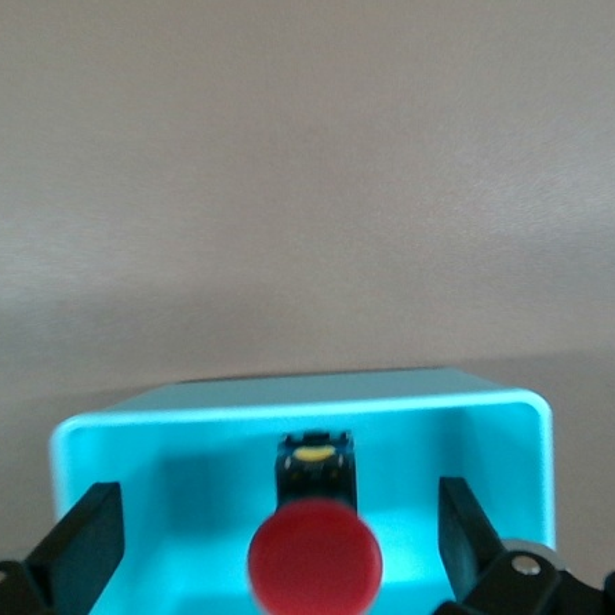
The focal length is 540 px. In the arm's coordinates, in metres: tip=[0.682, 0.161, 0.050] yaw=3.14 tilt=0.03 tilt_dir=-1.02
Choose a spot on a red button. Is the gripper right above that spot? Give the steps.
Red button: pixel (316, 563)
Where the gripper would land: (283, 492)
Offset right in the picture: about 0.010 m
Offset up in the picture: about -0.010 m
Picture right, in the arm's axes = (cos(yaw), sin(yaw)) = (cos(3.14), sin(3.14)) = (-1.000, 0.002)
Picture up, in the arm's axes = (-sin(yaw), cos(yaw)) = (-0.002, -1.000)
Move = offset right * picture right + offset up * picture up = 0.010 * (-1.000, 0.002) + (-0.010) * (-0.002, -1.000) = (-0.010, 0.010) m
Goal = tip + move = (0.682, 0.161) + (-0.010, 0.010) = (0.672, 0.171) m
Length of the move = sqrt((-0.010)^2 + 0.010^2) = 0.014 m
Lined up (within 0.02 m)? 0.014 < 0.02, so yes
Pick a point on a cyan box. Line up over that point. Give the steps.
Cyan box: pixel (506, 436)
Where the gripper would land: (283, 492)
Offset right in the picture: about 0.072 m
Offset up in the picture: about 0.011 m
Picture right, in the arm's axes = (cos(yaw), sin(yaw)) = (cos(3.14), sin(3.14)) = (-1.000, 0.002)
Picture up, in the arm's axes = (-sin(yaw), cos(yaw)) = (-0.002, -1.000)
Move = offset right * picture right + offset up * picture up = 0.072 * (-1.000, 0.002) + 0.011 * (-0.002, -1.000) = (-0.072, -0.011) m
Goal = tip + move = (0.682, 0.161) + (-0.072, -0.011) = (0.610, 0.150) m
Length of the move = sqrt((-0.072)^2 + (-0.011)^2) = 0.073 m
Lined up before moving (within 0.02 m)? 0.073 >= 0.02, so no
